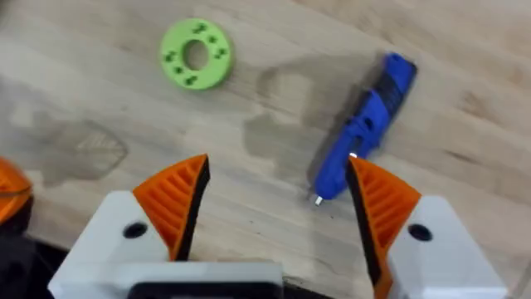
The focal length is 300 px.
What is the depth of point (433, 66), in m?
0.40
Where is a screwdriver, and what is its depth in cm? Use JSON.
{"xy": [363, 136], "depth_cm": 38.1}
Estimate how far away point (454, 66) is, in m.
0.40
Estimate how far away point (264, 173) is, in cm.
43.8
